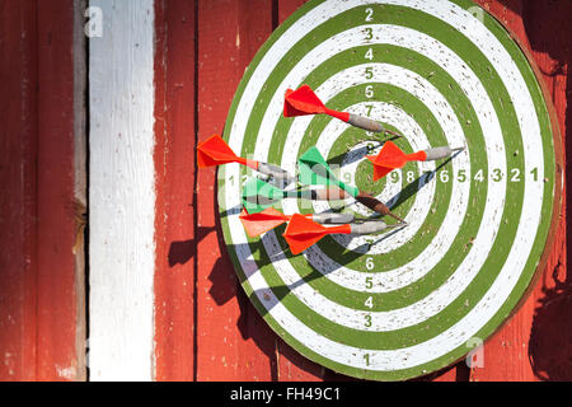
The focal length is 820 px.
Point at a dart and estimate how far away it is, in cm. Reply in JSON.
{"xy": [317, 232], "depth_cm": 83.8}
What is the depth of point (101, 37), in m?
1.088
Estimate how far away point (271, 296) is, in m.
0.953
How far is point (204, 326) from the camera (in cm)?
102.9
